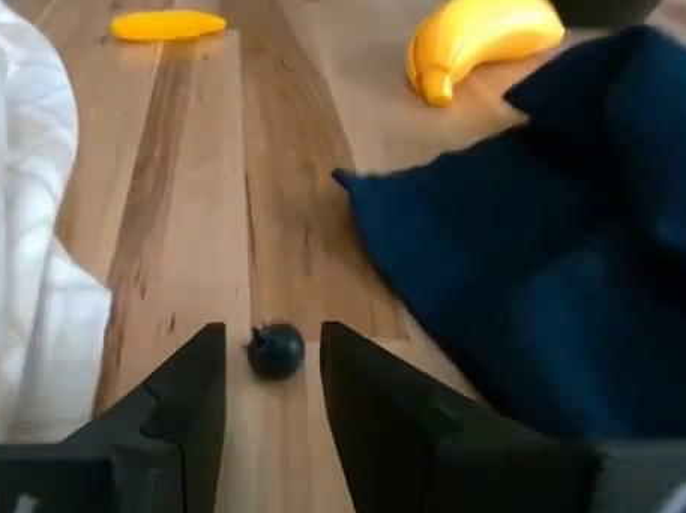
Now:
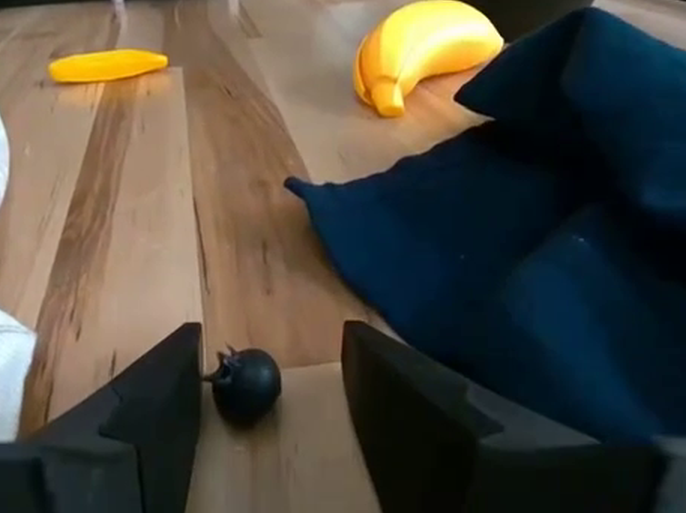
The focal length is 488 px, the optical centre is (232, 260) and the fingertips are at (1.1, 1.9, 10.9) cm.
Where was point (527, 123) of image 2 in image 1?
[567, 134]
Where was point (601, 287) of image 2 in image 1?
[600, 306]
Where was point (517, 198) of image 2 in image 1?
[544, 209]
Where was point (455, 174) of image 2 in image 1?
[493, 175]
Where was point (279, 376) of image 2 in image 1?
[304, 349]
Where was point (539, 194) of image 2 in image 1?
[566, 207]
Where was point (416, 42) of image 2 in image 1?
[474, 31]
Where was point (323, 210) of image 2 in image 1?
[364, 202]
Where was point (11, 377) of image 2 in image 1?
[93, 327]
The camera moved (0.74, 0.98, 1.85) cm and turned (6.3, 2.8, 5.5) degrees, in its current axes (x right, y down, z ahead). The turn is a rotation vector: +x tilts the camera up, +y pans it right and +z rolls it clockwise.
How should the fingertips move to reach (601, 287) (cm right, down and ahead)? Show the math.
Match in image 1: (600, 306)
Lens distortion: small
Corrected for the turn = (600, 306) rotated by (-6.3, -2.8, -5.5) degrees = (573, 324)
Shift in y = 324 - 287 = 37 px
Pixels from centre = 324 - 260 = 64 px
Depth = (focal length * move down - pixels from centre * move ahead) / shift = (488 * 0.98 - 64 * 1.85) / 37 = (478.24 - 118.4) / 37 = 359.84 / 37 = 9.7 cm
Right of the camera = (x - centre x) * depth / focal length = (601 - 232) * 9.7 / 488 = 7.3 cm
Down from the camera = (y - centre y) * depth / focal length = (287 - 260) * 9.7 / 488 = 0.5 cm
Offset = (right, down, depth) - fingertips = (7.3, 0.5, 9.7) - (1.1, 1.9, 10.9) = (6.2, -1.4, -1.2) cm
Between the fingers? no
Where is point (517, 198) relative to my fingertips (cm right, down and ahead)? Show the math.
Match in image 1: (544, 209)
Lens distortion: small
Corrected for the turn = (544, 209) rotated by (-6.3, -2.8, -5.5) degrees = (505, 236)
Shift in y = 236 - 198 = 38 px
Pixels from centre = 236 - 260 = -24 px
Depth = (focal length * move down - pixels from centre * move ahead) / shift = (488 * 0.98 - (-24) * 1.85) / 38 = (478.24 - (-44.4)) / 38 = 522.64 / 38 = 13.8 cm
Right of the camera = (x - centre x) * depth / focal length = (517 - 232) * 13.8 / 488 = 8.1 cm
Down from the camera = (y - centre y) * depth / focal length = (198 - 260) * 13.8 / 488 = -1.8 cm
Offset = (right, down, depth) - fingertips = (8.1, -1.8, 13.8) - (1.1, 1.9, 10.9) = (7.0, -3.7, 2.9) cm
Between the fingers? no
